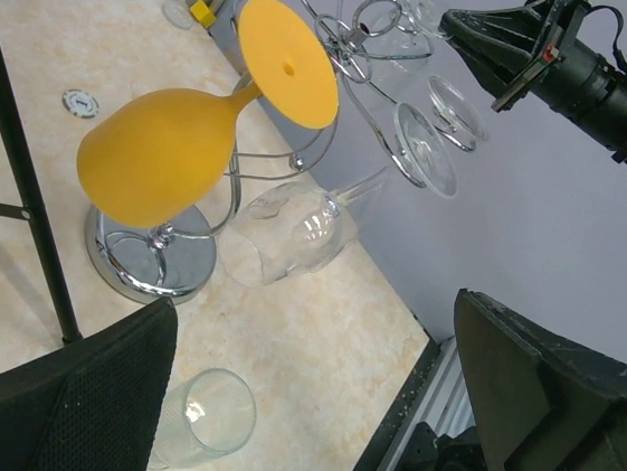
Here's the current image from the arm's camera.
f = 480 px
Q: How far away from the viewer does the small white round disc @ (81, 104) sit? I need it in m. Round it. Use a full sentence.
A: From where the picture was taken, the small white round disc @ (81, 104) is about 0.57 m away.
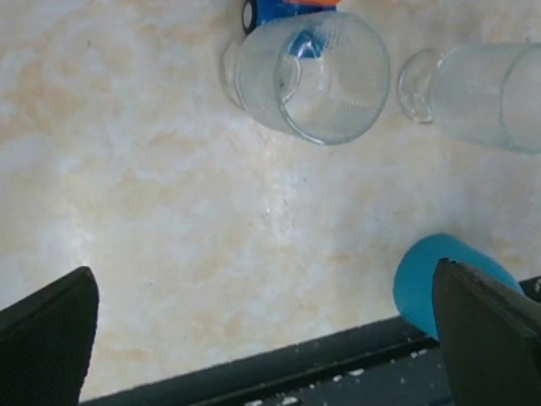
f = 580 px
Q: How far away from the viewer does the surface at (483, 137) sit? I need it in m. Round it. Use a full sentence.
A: From where the picture was taken, the surface at (483, 137) is about 0.36 m away.
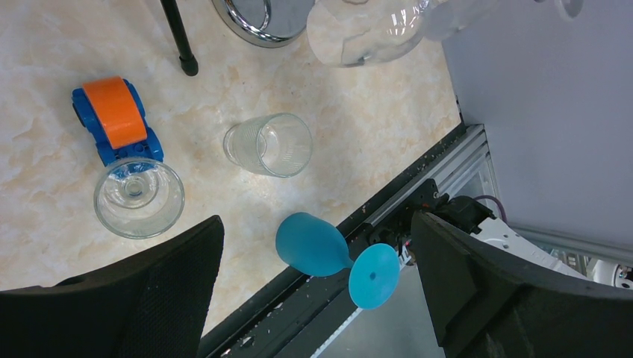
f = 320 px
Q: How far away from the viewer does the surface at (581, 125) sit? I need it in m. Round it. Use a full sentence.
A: From where the picture was taken, the surface at (581, 125) is about 0.60 m away.
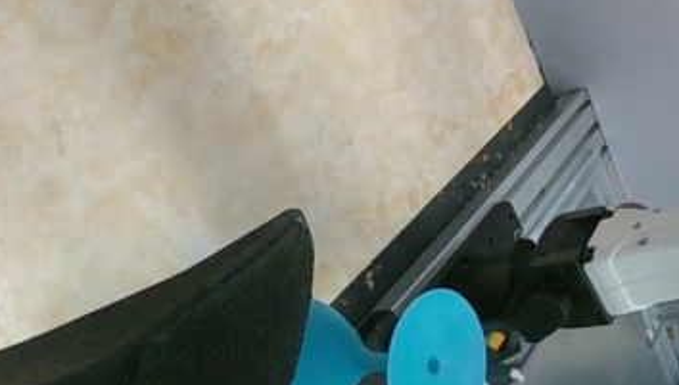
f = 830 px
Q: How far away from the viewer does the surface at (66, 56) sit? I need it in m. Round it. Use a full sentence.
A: From where the picture was taken, the surface at (66, 56) is about 0.49 m away.
